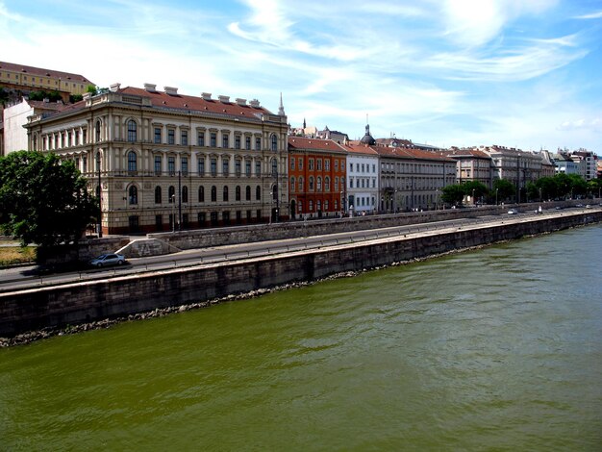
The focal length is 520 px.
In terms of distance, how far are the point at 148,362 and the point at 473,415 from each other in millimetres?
13984

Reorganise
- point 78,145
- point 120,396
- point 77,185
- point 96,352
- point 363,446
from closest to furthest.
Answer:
point 363,446
point 120,396
point 96,352
point 77,185
point 78,145

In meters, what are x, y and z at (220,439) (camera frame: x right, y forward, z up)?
(-2.66, 17.23, -7.10)

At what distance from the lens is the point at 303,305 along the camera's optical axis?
33.3 metres

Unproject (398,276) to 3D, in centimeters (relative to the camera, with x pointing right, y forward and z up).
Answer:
(805, 4281, -416)

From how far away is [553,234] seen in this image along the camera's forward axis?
75438mm

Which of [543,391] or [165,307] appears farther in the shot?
[165,307]

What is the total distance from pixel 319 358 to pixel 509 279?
22.7 meters

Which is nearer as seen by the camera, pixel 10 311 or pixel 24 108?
pixel 10 311

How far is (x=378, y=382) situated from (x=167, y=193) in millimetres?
39051

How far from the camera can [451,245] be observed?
57562 millimetres

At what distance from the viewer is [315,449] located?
1664cm

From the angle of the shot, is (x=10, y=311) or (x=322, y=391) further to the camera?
(x=10, y=311)

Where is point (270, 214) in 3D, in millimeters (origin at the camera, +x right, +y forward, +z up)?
(-3704, 63500, 1352)

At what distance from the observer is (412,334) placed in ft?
88.2

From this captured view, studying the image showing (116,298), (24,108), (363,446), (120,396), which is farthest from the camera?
(24,108)

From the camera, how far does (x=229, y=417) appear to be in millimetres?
18625

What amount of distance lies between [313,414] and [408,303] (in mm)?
15897

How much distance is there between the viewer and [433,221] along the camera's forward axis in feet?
255

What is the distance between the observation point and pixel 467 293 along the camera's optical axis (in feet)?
117

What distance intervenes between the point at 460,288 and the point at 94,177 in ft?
121

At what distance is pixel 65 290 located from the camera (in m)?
27.8

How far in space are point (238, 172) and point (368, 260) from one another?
2315cm
